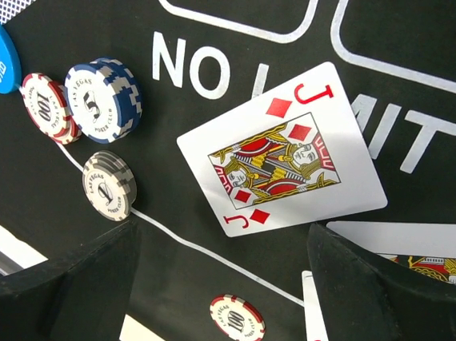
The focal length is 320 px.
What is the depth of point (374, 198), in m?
0.128
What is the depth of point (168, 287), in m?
0.235
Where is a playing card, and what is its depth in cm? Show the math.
Position in the image: (283, 160)
Edges: (253, 99), (314, 220)
Span in pixels = √((314 − 253)² + (220 − 99)²) = 136 px
Actual span ≈ 6.2 cm
Depth = focal length × actual span ÷ span in pixels = 320 × 6.2 ÷ 136 = 14.6 cm
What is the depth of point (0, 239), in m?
0.368
